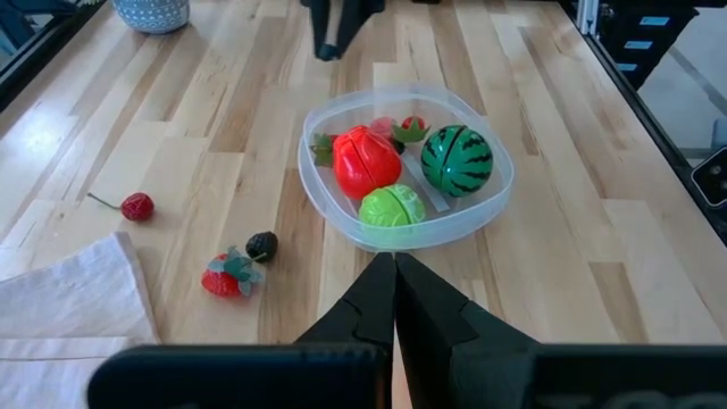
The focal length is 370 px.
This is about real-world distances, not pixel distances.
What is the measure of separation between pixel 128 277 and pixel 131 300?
0.066 feet

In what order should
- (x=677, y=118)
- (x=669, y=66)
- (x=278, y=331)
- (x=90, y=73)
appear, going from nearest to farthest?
(x=278, y=331), (x=90, y=73), (x=677, y=118), (x=669, y=66)

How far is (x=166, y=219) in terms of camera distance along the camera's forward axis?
32.4cm

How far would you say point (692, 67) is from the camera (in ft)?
7.398

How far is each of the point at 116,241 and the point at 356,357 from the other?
1.094ft

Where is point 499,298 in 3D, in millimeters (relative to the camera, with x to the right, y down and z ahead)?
(105, 70, 290)

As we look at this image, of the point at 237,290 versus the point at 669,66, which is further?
the point at 669,66

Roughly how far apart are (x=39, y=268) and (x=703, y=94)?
114.75 inches

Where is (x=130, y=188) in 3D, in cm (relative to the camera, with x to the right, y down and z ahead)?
(-22.3, -2.0, 34.4)

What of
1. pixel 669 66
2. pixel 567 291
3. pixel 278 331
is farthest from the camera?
pixel 669 66

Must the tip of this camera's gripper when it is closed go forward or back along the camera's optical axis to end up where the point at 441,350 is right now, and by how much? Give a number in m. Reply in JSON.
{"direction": "back", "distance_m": 0.047}

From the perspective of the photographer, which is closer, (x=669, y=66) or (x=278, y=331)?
(x=278, y=331)

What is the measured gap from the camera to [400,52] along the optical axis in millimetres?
509

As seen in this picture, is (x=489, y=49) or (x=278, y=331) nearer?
(x=278, y=331)

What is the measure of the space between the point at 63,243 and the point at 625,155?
21.70 inches

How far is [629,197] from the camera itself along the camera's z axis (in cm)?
36.0

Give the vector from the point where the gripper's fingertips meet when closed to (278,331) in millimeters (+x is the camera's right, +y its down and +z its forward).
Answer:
(-74, 70, 159)

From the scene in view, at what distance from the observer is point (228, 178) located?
1.170 feet

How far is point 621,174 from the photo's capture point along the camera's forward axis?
0.379 m

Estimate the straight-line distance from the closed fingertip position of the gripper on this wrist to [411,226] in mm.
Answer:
164

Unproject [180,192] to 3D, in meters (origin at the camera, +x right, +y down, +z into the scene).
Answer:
(-0.175, -0.016, 0.343)

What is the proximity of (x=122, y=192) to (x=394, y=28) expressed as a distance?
42.6cm

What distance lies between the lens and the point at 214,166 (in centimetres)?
36.5

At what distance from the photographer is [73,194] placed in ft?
1.104

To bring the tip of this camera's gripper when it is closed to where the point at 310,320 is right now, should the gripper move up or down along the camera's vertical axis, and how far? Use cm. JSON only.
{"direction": "down", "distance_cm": 6.4}

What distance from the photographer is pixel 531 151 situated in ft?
1.298

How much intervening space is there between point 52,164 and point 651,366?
470mm
